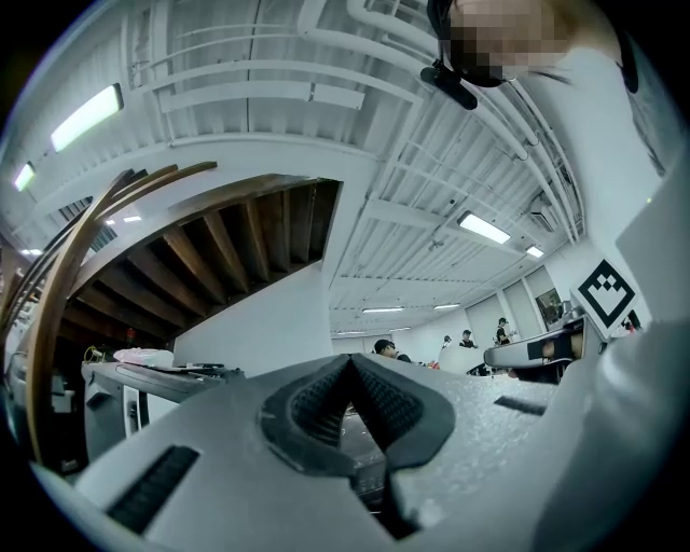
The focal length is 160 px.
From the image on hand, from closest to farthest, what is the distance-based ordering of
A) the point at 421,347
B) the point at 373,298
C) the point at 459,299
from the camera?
the point at 373,298
the point at 459,299
the point at 421,347

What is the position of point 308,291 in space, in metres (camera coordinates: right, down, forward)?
(-0.494, 0.223, 2.080)

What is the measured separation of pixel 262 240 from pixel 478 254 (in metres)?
3.749

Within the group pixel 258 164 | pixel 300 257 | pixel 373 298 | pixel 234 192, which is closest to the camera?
pixel 234 192

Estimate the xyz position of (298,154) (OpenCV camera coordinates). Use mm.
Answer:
(-333, -821, 940)

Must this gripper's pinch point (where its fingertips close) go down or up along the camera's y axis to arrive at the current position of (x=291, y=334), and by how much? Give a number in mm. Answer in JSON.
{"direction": "down", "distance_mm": 654}

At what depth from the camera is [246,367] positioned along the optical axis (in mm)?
1472

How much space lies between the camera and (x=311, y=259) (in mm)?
2214

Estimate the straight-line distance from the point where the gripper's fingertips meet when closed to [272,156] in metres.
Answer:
1.291

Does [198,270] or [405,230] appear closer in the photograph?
[198,270]

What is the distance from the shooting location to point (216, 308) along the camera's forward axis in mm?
1554

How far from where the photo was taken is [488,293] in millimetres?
4606

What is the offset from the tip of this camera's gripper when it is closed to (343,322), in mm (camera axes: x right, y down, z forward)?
(-119, 1502, 4984)

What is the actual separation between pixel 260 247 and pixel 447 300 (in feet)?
18.223

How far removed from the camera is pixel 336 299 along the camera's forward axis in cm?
395.5

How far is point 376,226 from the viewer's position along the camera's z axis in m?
2.006

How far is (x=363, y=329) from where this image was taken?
5.591m

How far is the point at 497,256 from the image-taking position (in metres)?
2.897

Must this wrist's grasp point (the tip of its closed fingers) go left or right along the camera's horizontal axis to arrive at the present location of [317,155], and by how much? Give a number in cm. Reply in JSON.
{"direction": "left", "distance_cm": 21.0}

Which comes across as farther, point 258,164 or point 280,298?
point 280,298

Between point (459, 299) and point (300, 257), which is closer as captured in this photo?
point (300, 257)

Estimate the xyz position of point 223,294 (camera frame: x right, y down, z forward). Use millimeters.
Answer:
(-1338, 221, 1518)

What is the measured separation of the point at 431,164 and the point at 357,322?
4.658 meters

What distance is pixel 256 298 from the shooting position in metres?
1.794

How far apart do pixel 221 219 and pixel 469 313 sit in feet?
23.655

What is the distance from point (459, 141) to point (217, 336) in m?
3.180

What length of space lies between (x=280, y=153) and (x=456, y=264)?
352.6 cm
